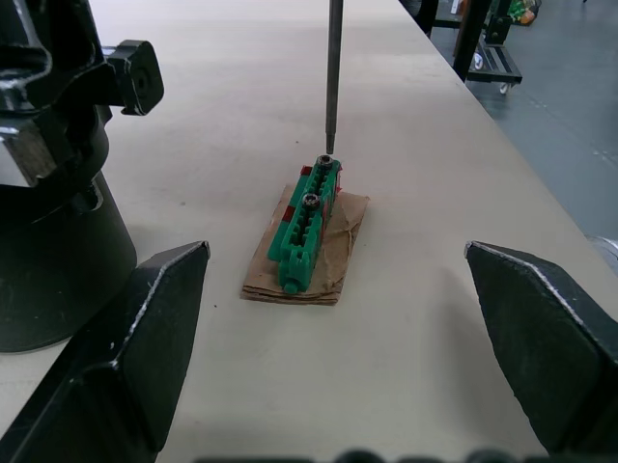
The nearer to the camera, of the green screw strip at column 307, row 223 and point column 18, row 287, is point column 18, row 287.
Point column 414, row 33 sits 27 cm from the camera.
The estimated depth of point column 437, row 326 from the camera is 10 cm.
